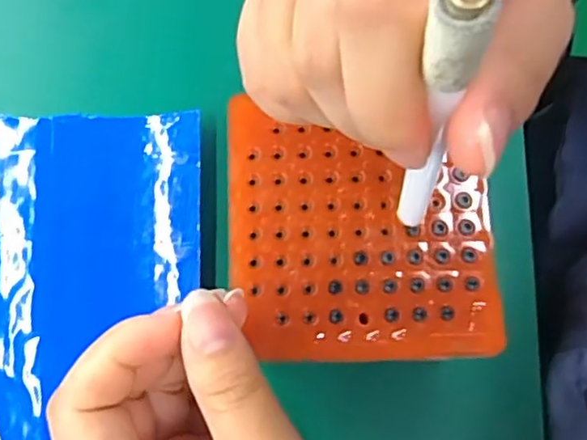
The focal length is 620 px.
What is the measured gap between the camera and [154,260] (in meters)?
0.264

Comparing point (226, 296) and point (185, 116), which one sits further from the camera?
point (185, 116)

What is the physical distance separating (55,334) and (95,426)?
0.122 metres

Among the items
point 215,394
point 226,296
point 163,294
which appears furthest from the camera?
point 163,294

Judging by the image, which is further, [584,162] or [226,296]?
[584,162]

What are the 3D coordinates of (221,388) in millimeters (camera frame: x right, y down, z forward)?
(-18, 43, 156)

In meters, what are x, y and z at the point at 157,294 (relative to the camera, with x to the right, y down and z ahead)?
(-0.057, 0.031, 0.259)

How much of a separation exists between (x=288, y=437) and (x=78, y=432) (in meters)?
0.051

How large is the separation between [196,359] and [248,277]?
1.76 inches

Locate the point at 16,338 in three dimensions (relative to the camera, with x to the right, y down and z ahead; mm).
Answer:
(-117, 50, 256)

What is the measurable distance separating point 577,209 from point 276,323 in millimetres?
149

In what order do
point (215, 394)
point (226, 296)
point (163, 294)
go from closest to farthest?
point (215, 394) < point (226, 296) < point (163, 294)

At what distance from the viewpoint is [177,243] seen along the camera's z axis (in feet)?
0.866

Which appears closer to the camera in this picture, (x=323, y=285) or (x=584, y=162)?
(x=323, y=285)

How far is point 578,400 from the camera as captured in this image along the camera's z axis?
246 mm

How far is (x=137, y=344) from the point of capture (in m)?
0.156

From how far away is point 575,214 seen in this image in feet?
0.879

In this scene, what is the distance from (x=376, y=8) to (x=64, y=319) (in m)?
0.203

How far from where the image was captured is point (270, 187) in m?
0.204

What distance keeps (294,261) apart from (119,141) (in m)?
0.120

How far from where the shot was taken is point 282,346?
192mm

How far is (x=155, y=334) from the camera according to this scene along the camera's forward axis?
15.8 centimetres

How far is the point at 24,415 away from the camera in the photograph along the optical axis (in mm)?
250
